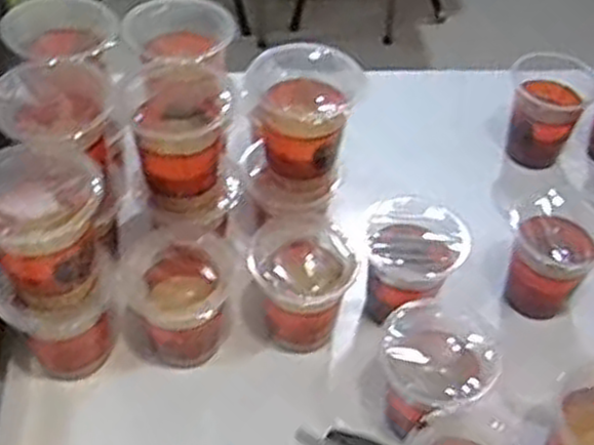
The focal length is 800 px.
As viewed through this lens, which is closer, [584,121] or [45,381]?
[45,381]

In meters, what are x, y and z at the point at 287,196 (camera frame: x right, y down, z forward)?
(-0.008, -0.023, 0.697)

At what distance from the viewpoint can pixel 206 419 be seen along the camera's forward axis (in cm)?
66.0

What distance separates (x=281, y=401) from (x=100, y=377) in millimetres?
154

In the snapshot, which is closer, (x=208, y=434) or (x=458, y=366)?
(x=458, y=366)

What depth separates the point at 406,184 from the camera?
0.85 metres

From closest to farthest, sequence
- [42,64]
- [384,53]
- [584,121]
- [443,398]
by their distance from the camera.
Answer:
1. [443,398]
2. [42,64]
3. [584,121]
4. [384,53]

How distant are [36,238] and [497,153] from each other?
1.700 ft

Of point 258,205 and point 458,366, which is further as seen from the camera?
point 258,205

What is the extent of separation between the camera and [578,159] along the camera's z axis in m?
0.86

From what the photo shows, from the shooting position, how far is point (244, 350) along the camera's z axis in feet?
2.33

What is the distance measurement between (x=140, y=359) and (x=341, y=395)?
6.83 inches

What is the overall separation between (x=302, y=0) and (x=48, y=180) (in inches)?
76.99

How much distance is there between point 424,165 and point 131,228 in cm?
31.7

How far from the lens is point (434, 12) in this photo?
2358mm

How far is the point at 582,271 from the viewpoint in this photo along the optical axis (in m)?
0.65

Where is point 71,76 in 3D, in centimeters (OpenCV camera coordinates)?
(-18.0, -11.7, 64.7)

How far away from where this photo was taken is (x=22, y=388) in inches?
26.23

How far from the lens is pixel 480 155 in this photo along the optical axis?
0.86m

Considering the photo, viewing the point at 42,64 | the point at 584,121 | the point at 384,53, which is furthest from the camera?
the point at 384,53

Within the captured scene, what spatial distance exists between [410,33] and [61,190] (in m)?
2.00

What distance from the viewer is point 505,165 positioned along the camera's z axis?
33.71 inches

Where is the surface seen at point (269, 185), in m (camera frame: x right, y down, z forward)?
(-0.024, -0.033, 0.699)
